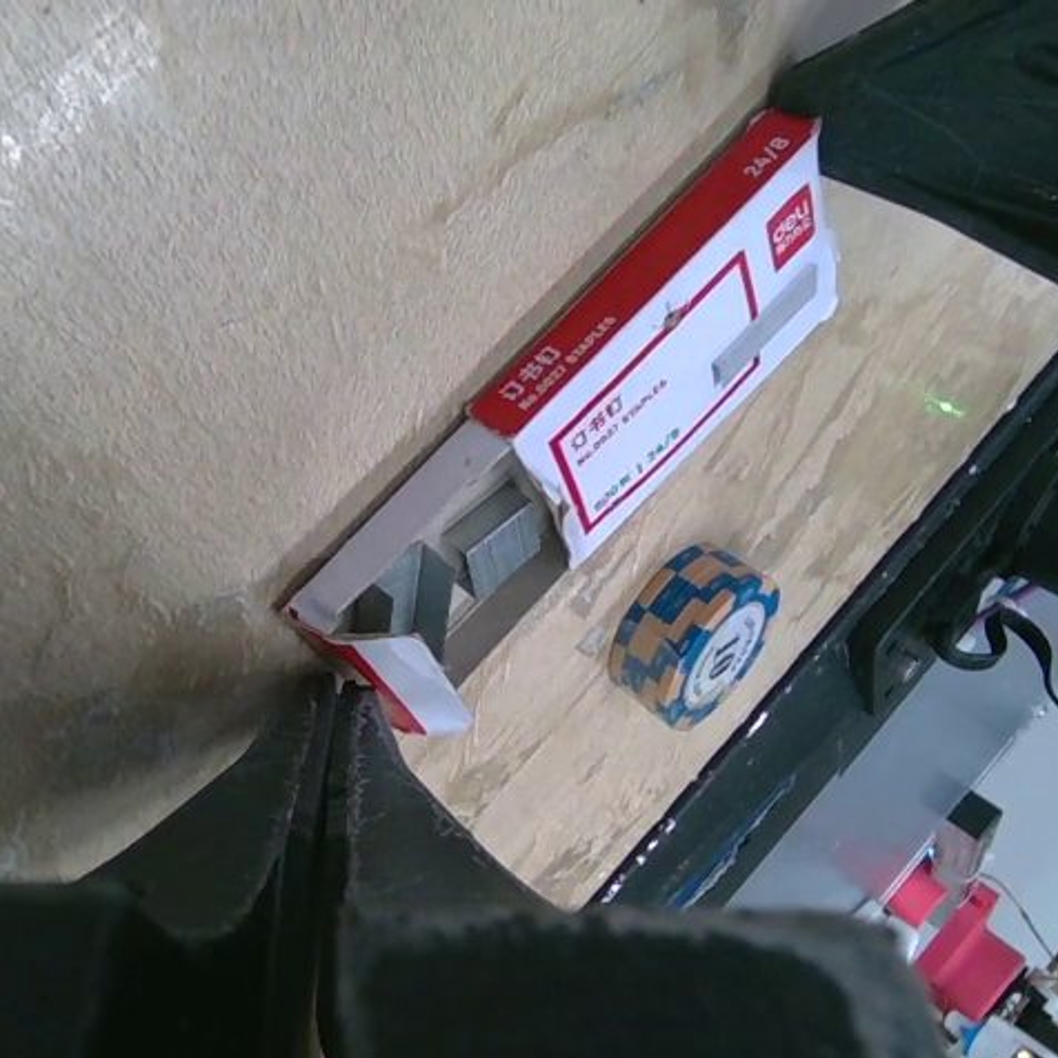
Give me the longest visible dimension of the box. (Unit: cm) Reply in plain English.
About 10.3 cm.
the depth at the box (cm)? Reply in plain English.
That's 14.2 cm.
